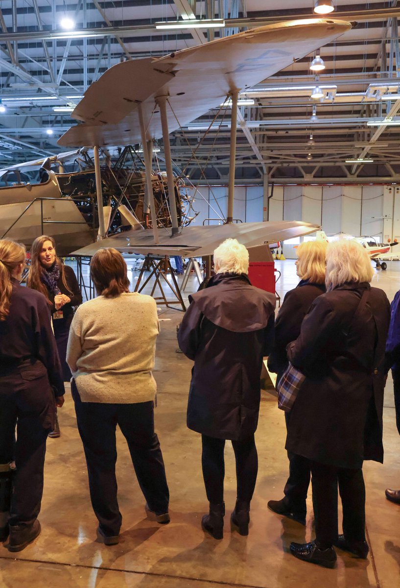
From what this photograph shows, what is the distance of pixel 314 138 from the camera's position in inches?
965

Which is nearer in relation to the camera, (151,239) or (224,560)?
(224,560)

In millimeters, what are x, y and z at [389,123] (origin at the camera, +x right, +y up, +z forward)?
(6117, 5479, 15141)

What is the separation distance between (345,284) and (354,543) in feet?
4.52

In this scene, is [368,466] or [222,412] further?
[368,466]

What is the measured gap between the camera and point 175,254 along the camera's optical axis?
5.62 meters

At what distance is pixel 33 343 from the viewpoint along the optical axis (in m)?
2.50

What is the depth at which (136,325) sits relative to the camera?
2.50 m

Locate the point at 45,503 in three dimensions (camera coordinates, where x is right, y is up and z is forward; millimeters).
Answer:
(-987, -1342, 3008)

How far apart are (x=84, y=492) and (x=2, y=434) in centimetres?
89

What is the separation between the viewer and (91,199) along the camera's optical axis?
8.86 metres

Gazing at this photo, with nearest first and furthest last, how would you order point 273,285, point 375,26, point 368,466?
point 368,466 → point 273,285 → point 375,26

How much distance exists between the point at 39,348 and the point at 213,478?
3.91 ft

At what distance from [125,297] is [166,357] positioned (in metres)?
4.26

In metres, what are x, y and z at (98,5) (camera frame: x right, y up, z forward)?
(-2.13, 6.07, 9.90)

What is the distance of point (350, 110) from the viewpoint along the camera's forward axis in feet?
63.8

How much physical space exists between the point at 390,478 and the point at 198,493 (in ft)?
4.52

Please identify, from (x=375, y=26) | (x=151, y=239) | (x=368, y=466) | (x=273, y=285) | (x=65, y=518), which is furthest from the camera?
(x=375, y=26)

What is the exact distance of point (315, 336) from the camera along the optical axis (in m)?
2.21

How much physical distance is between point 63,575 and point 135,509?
0.66 m

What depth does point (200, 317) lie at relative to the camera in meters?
2.52

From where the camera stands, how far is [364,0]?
10.6 meters

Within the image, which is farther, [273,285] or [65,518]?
[273,285]
